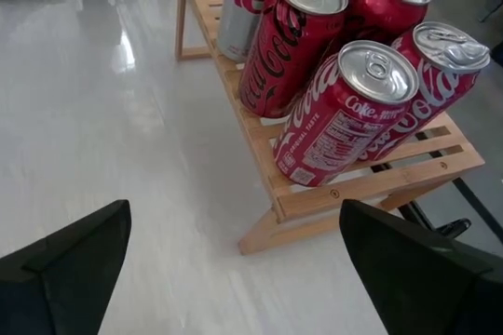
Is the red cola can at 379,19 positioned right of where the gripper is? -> Yes
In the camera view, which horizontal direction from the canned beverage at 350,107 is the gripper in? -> left
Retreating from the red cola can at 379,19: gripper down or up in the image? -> down
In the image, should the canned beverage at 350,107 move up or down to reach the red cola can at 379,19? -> up
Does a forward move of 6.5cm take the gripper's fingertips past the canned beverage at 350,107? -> No
